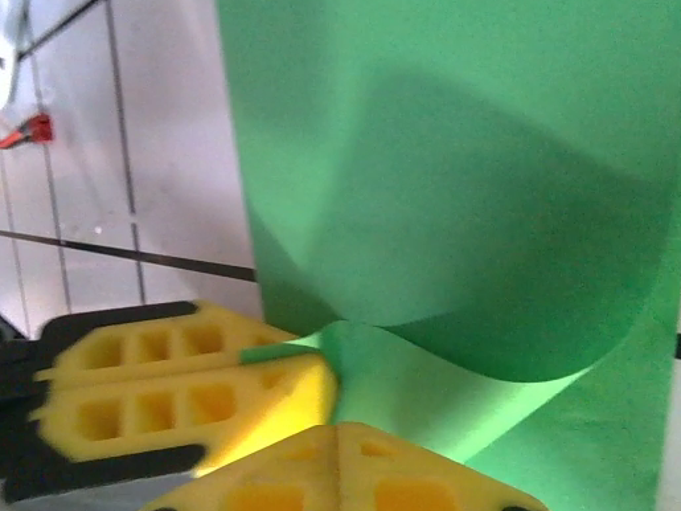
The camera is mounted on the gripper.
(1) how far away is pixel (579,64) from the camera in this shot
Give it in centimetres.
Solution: 8.1 cm
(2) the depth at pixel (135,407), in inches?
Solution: 4.4 in
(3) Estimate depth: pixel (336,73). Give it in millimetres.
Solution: 117 mm
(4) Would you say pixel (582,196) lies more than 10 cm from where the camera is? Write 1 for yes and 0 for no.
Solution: 0
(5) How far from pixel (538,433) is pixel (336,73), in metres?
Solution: 0.085 m
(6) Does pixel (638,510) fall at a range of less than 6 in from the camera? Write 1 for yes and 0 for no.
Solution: 1
